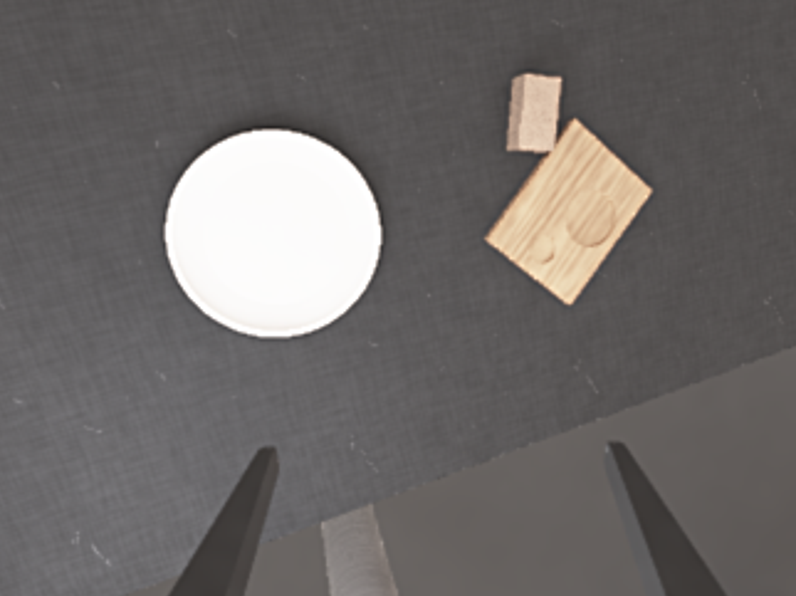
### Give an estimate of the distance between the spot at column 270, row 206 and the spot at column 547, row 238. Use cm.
24.8

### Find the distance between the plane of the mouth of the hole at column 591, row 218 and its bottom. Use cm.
0.7

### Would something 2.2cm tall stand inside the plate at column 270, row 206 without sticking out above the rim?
nope

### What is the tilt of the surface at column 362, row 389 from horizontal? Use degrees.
0

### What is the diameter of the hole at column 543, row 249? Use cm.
2.7

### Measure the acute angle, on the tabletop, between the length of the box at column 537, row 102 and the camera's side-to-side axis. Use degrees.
87

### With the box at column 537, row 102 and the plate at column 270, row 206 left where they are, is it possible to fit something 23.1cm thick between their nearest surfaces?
nope

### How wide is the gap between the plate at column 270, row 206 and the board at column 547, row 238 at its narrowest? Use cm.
10.0

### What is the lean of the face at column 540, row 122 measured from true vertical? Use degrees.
90

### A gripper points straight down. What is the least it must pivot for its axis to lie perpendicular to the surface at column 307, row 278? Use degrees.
0

